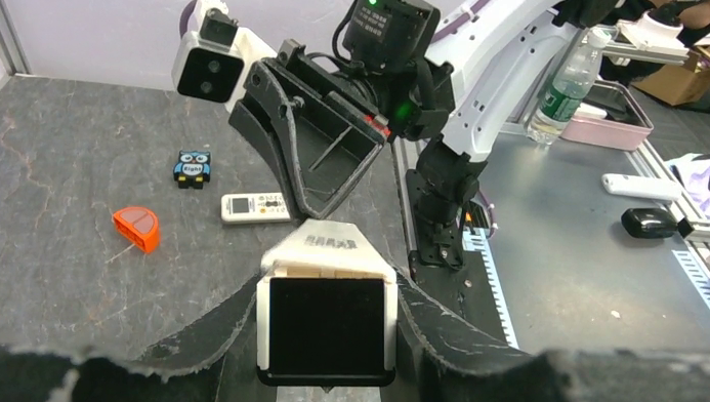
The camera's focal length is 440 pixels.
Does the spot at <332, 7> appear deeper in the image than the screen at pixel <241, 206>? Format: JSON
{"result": true}
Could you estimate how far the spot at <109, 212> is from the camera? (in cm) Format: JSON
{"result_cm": 61.0}
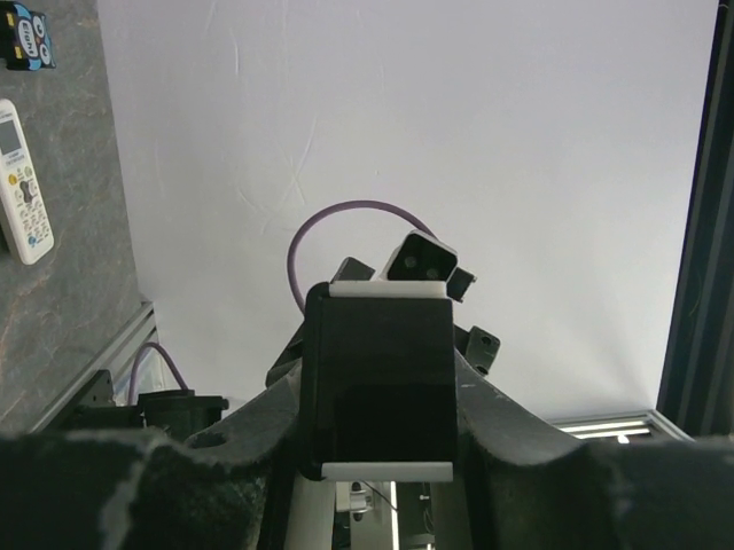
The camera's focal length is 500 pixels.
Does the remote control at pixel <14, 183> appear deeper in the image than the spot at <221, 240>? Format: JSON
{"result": false}
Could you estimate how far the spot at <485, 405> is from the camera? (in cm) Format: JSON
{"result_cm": 8.7}
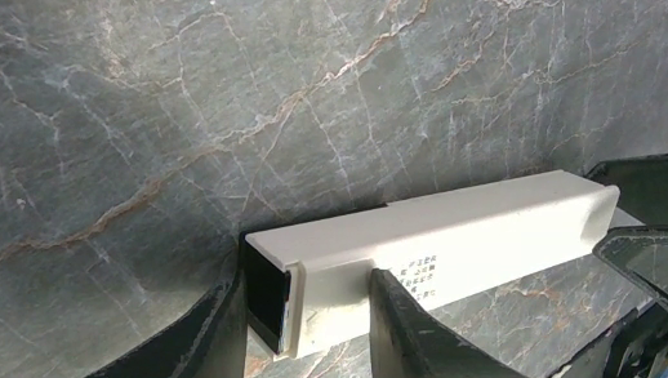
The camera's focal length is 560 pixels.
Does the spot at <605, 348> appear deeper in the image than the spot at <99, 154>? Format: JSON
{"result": true}
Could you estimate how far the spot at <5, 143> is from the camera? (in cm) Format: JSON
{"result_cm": 10.4}
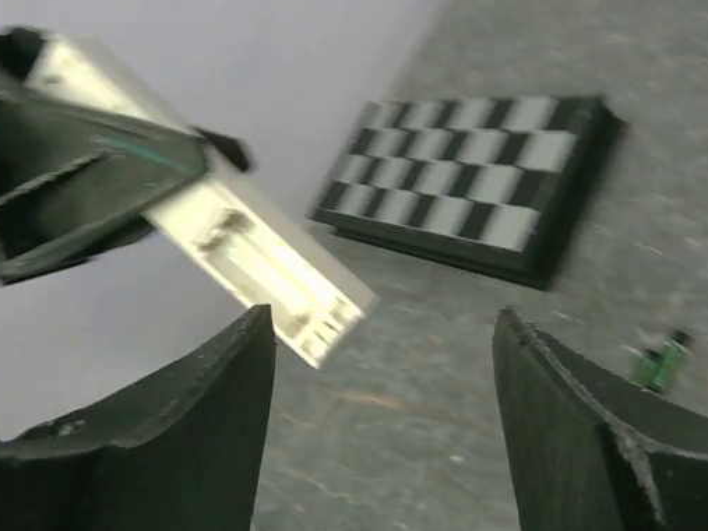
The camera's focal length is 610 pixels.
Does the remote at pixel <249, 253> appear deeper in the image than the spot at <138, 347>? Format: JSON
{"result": false}
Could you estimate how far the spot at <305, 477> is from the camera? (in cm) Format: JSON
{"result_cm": 55.1}
